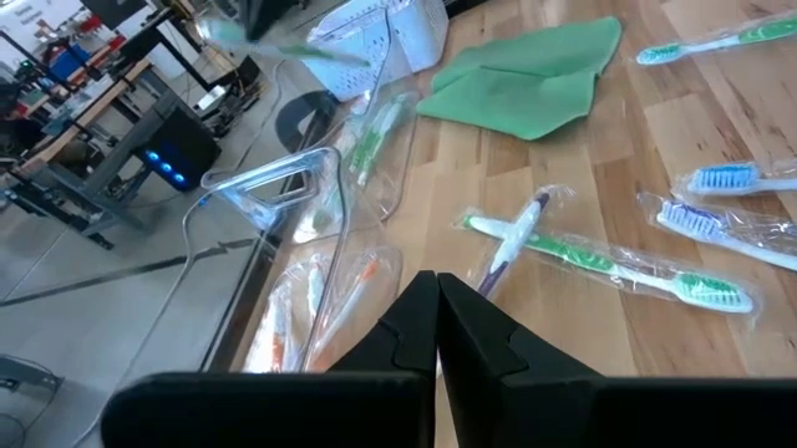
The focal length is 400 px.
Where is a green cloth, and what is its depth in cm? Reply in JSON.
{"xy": [513, 87], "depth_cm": 38.4}
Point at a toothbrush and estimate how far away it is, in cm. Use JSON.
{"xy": [704, 291], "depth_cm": 19.7}
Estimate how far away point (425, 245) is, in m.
0.33
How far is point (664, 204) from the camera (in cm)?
23.2
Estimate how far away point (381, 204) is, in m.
0.40
